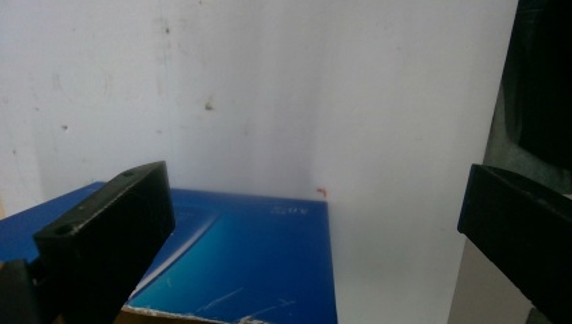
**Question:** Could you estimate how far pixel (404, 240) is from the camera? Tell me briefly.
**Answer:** Roughly 0.295 metres.

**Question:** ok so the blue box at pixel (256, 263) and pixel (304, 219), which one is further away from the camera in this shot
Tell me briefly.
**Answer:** The more distant is pixel (304, 219).

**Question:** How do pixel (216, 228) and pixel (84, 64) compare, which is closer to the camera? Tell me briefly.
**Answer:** Pixel (216, 228) is the nearer one.

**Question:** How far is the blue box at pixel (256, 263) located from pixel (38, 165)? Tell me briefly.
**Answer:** Looks like 0.283 metres.

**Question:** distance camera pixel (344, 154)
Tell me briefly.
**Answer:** Close to 0.277 metres.

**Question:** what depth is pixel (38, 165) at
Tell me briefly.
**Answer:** Roughly 0.311 metres.

